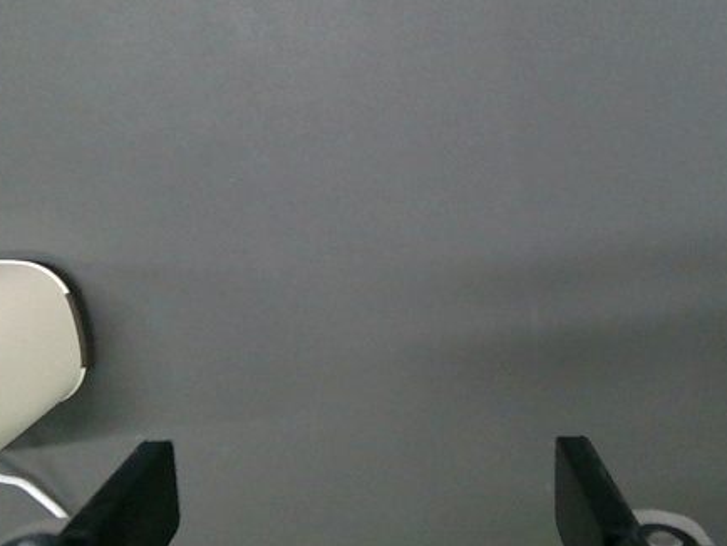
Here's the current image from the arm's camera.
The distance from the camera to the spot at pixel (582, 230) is 21.7in.
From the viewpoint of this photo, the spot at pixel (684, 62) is 20.0in away.
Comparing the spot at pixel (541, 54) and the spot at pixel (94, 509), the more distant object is the spot at pixel (541, 54).
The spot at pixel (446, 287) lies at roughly 22.6in from the camera.
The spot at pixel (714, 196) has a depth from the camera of 21.0in.
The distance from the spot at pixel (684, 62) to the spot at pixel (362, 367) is 15.0in.
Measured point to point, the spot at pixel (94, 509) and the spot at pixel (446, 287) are 18.3in apart.
